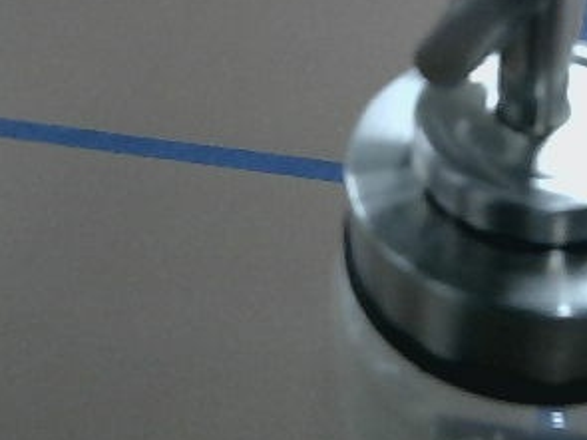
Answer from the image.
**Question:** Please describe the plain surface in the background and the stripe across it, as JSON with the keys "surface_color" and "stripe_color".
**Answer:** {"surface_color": "greyish brown", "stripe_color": "blue"}

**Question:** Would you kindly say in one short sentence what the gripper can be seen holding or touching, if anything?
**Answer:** No gripper fingers are clearly visible, so nothing can be seen being held or touched by them.

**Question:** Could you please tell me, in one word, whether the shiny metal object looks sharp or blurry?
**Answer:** Blurry

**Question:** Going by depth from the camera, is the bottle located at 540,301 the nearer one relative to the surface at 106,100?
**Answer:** Yes.

